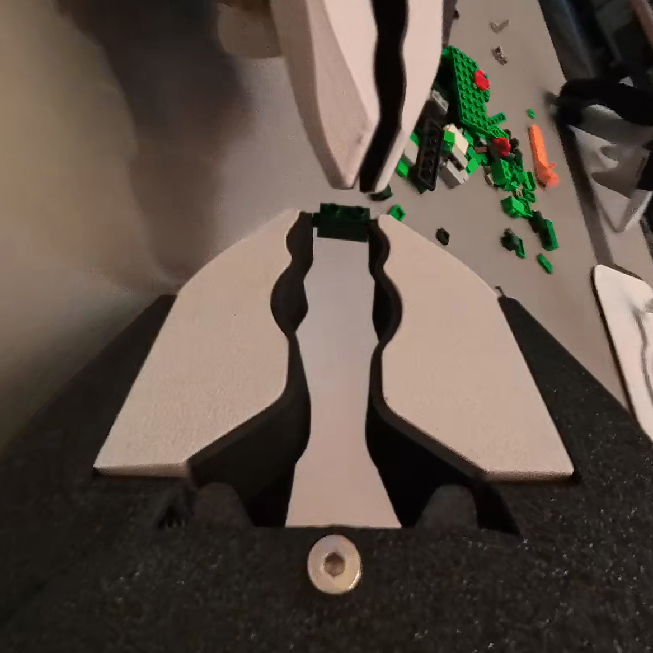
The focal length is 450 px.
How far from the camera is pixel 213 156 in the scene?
17.5 cm

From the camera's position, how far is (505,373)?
0.258 ft

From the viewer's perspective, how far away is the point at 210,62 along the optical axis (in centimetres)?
18.4

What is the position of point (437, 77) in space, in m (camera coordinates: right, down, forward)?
(0.082, -0.185, 0.302)

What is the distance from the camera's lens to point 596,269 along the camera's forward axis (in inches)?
15.82

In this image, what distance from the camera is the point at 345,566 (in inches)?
2.22

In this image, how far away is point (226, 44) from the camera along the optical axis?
0.446ft

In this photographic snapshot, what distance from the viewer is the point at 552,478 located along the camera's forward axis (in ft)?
0.215

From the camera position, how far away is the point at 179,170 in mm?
164

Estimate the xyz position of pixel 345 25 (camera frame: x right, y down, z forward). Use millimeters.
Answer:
(5, -78, 104)

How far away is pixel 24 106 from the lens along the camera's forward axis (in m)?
0.135

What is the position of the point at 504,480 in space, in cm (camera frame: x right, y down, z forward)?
(2.5, 2.0, 6.6)
